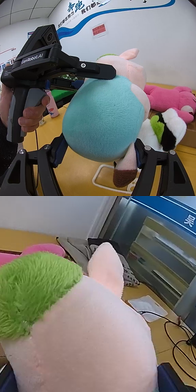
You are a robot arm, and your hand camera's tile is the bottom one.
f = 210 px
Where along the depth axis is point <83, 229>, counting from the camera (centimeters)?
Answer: 112.1
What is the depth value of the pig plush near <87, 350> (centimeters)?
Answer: 9.3
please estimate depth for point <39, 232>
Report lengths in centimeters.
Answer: 99.7
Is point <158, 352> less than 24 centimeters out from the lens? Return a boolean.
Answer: false
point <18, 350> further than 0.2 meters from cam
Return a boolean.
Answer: false
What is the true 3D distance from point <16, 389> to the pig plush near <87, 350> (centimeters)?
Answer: 4.6
